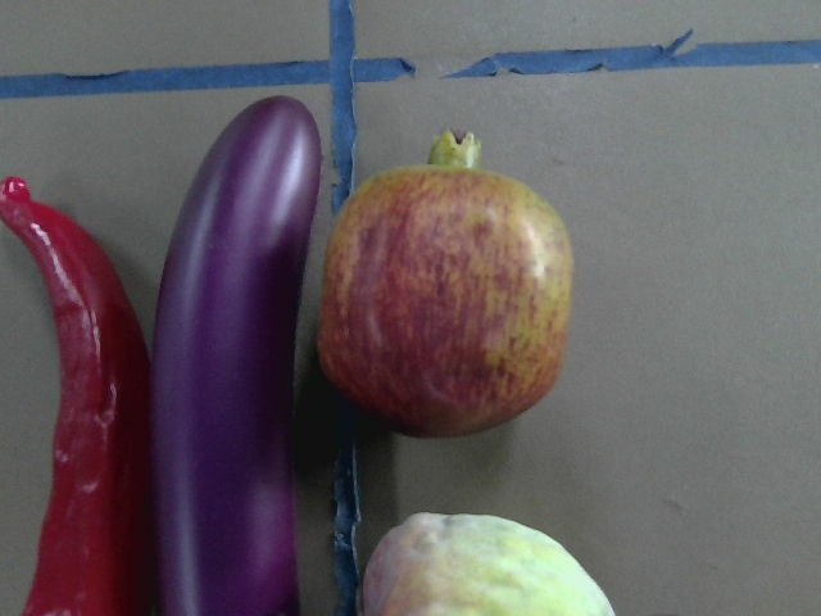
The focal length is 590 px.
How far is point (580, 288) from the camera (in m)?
0.212
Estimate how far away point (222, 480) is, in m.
0.163
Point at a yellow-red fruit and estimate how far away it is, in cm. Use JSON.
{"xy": [449, 282], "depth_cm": 13.7}
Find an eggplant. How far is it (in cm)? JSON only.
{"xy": [237, 250], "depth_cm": 17.5}
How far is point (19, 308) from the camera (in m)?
0.212
